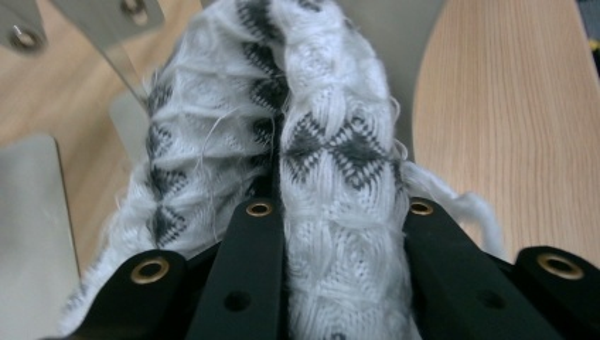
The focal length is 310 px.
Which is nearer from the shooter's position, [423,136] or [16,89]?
[423,136]

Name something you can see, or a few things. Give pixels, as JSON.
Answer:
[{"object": "knit cloth", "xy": [283, 142]}]

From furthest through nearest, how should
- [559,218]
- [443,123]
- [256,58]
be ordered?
[443,123] > [559,218] > [256,58]

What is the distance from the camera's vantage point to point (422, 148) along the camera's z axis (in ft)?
0.427

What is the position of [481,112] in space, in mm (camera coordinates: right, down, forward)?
(84, -26, 139)

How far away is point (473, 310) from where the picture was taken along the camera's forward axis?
0.049 m

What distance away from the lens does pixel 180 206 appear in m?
0.088

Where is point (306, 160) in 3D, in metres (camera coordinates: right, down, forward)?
(0.002, -0.002, 0.069)

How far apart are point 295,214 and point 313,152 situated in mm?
15

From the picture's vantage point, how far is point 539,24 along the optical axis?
0.171 meters

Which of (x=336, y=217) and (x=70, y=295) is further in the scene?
(x=70, y=295)

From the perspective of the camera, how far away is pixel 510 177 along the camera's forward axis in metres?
0.122

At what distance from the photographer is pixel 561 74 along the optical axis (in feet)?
0.494

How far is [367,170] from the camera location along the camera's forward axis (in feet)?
0.223

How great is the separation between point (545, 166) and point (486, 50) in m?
0.073

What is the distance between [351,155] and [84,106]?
0.149 m

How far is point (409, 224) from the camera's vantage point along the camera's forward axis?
0.074m

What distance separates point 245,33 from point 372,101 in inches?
1.52
